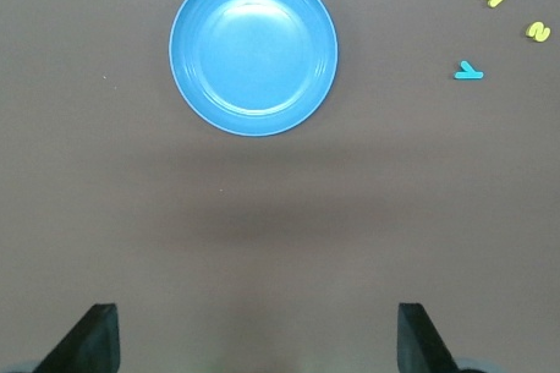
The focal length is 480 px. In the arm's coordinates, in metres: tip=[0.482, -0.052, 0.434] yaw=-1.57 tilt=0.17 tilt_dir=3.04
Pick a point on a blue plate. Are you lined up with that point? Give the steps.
Blue plate: at (252, 43)
Spot straight below the gripper: (287, 97)
Error right in the image: about -0.041 m
Error up in the image: about 0.067 m
Image right, in the arm's axes = (cos(yaw), sin(yaw)) = (cos(-1.57), sin(-1.57)) = (0.001, -1.000)
Image up, in the arm's axes = (-sin(yaw), cos(yaw)) = (1.000, 0.001)
Move = error right * image right + error up * image up = -0.041 * (0.001, -1.000) + 0.067 * (1.000, 0.001) = (0.067, 0.041) m
Target = tip + move = (0.482, -0.052) + (0.067, 0.041) = (0.549, -0.011) m
Distance to move = sqrt(0.067^2 + 0.041^2) = 0.079 m
Lined up (within 0.02 m)? 0.079 >= 0.02, so no
